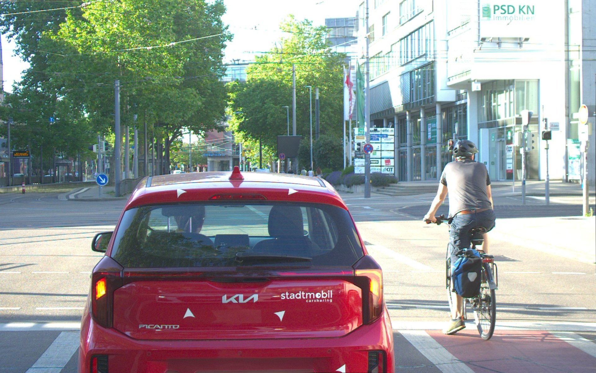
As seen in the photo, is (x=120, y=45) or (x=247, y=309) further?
(x=120, y=45)

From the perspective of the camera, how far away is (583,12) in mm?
63856

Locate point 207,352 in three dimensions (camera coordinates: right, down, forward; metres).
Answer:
(-0.42, 0.81, 5.09)

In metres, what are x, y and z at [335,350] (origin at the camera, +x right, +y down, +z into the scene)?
(0.19, 0.80, 5.11)

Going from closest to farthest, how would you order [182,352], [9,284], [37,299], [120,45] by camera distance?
[182,352] → [37,299] → [9,284] → [120,45]

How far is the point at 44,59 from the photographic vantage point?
79214 mm

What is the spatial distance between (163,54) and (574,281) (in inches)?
2009

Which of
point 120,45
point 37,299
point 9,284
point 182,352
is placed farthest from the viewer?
point 120,45

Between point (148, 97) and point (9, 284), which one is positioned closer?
point (9, 284)

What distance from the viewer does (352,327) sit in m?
5.15

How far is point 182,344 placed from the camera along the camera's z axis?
5069 mm

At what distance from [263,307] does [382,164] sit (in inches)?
2518

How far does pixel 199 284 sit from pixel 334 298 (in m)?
0.65

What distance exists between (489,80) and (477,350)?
6440cm

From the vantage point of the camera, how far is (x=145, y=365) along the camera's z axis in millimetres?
5027

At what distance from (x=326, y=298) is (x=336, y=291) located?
0.23 feet

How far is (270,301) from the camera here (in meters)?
5.07

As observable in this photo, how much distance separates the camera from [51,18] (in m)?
77.8

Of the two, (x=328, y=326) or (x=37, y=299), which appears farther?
(x=37, y=299)

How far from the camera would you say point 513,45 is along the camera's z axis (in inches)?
2621

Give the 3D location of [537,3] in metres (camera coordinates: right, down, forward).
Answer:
(15.06, -11.05, 66.23)

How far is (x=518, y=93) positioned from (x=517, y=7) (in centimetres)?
553

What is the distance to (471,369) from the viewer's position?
8.19 meters
